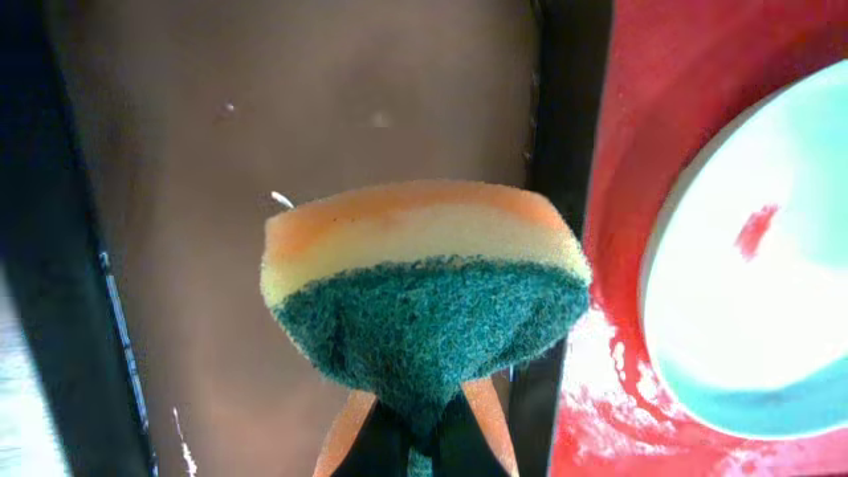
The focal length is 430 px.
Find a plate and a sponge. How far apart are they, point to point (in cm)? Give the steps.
Plate: at (769, 318), depth ≈ 21.6 cm
Sponge: at (424, 305), depth ≈ 7.0 cm
Difference across the image ≈ 17.7 cm
Depth difference = 21.6 - 7.0 = 14.6 cm
Straight-line distance = sqrt(difference across the image^2 + depth difference^2) = sqrt(17.7^2 + 14.6^2) = 22.9 cm
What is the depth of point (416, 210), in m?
0.075
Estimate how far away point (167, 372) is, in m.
0.189
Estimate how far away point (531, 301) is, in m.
0.076
